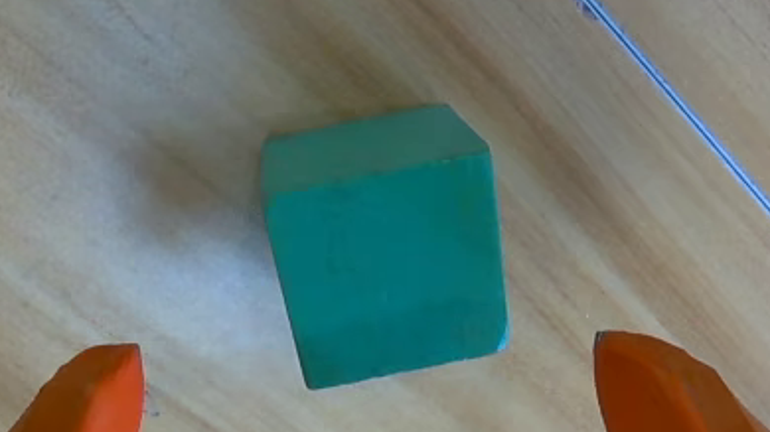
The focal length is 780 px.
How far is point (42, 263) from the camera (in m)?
0.178
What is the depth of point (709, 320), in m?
0.195
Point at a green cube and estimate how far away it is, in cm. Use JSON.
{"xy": [384, 245], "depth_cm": 13.8}
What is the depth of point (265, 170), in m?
0.147
